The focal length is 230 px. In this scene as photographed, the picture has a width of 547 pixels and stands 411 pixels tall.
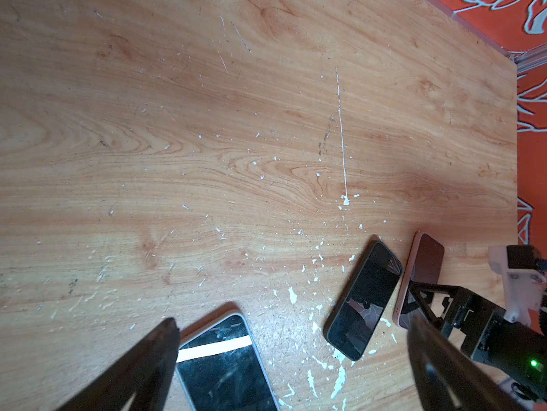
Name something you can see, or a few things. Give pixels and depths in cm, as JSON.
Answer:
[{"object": "pale-rimmed phone", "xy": [218, 359], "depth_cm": 24.5}, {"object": "cracked-screen phone", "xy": [365, 302], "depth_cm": 32.3}]

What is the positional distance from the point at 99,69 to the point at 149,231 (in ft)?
0.47

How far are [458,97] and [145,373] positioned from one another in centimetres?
60.3

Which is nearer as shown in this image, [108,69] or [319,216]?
[108,69]

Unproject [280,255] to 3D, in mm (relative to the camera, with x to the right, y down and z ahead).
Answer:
(10, 57, 284)

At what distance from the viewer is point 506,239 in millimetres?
504

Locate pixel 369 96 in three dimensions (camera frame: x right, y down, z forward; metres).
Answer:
(0.149, -0.157, 0.341)

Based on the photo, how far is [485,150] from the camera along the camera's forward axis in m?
0.47

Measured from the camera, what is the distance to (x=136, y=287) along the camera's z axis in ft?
0.75

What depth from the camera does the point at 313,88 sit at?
30.2 centimetres

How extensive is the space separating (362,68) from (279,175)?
212mm

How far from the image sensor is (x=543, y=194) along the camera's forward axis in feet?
1.77

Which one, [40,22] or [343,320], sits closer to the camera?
[40,22]

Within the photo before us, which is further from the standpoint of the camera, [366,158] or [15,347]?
[366,158]

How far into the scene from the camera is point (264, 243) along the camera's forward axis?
0.905 ft

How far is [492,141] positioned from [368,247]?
1.427ft

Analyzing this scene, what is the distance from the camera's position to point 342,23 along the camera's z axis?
32.0 cm

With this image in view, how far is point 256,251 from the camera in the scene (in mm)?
272
